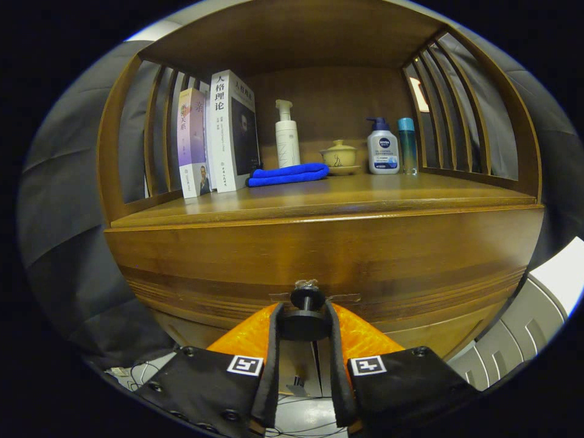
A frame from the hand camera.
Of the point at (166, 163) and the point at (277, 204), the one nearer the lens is the point at (277, 204).
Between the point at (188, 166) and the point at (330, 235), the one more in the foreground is the point at (330, 235).
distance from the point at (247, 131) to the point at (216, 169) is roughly 5.3 inches
